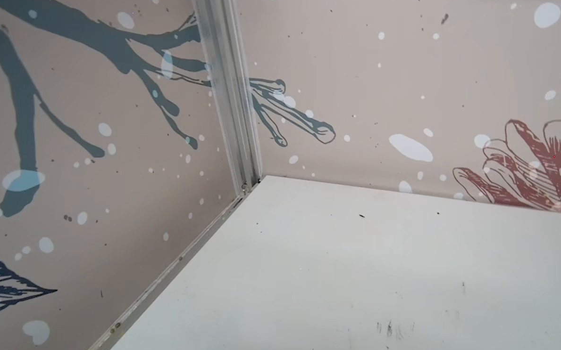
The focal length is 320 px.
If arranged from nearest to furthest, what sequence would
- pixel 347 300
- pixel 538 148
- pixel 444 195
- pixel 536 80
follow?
pixel 347 300, pixel 536 80, pixel 538 148, pixel 444 195

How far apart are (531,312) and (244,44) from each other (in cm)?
46.4

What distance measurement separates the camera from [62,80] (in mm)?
318

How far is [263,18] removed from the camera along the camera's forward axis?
46.3 cm

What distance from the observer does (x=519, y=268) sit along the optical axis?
300mm

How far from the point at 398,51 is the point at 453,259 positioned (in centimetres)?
25.0

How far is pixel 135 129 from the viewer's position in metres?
0.389

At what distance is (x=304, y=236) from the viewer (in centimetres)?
38.8

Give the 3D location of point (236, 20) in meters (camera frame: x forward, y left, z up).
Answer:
(0.478, 0.061, 0.206)

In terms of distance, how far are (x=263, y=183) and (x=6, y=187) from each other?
1.001 feet

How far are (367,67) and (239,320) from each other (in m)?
0.336

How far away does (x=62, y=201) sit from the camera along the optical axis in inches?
12.71

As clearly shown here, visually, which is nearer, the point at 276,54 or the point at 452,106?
the point at 452,106

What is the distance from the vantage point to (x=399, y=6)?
15.29 inches

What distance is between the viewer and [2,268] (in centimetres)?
28.4

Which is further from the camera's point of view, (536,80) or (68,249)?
(536,80)

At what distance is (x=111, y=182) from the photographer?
366mm

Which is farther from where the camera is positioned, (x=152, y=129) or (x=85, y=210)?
(x=152, y=129)

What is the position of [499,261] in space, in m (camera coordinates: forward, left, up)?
(0.311, -0.229, -0.085)

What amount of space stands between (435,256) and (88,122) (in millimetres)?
385

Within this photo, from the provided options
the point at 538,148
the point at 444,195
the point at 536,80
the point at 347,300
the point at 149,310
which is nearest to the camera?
the point at 347,300

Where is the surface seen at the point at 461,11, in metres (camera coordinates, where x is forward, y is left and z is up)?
(0.364, -0.210, 0.177)

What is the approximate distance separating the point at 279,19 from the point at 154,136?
22.5cm
